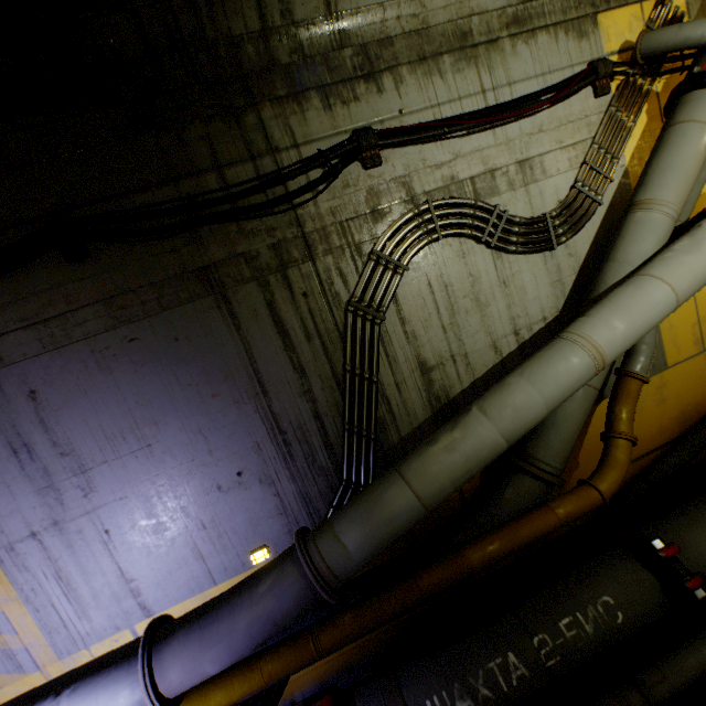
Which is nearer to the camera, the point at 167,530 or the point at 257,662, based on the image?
the point at 257,662

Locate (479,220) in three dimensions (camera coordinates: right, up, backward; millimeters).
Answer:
(1448, 1524, -4047)

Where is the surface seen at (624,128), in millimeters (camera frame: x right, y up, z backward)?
(3283, 2710, -4262)

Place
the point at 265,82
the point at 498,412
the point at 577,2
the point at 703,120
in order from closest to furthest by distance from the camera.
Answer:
the point at 498,412
the point at 265,82
the point at 703,120
the point at 577,2

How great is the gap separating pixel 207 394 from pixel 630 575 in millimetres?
4775

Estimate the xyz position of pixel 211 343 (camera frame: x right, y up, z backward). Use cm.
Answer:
(-145, 10, -361)

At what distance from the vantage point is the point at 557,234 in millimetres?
4215

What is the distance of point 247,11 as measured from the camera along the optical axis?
317 cm

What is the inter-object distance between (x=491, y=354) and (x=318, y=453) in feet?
7.80

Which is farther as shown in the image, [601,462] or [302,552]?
[601,462]

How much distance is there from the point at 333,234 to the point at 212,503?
3.16 m

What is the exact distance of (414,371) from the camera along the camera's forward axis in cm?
411

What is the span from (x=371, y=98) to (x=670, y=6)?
3912 mm

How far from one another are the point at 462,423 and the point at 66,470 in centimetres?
383

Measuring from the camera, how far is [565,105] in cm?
415

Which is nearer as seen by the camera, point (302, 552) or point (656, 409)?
point (302, 552)

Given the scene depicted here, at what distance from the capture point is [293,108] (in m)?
3.54

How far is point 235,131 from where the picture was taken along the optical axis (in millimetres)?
3455

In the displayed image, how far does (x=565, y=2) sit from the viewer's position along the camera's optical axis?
402cm

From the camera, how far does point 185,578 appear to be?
3812 mm

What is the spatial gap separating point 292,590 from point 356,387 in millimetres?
1933

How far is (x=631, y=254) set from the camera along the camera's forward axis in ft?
12.4

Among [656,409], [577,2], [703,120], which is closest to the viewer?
[703,120]
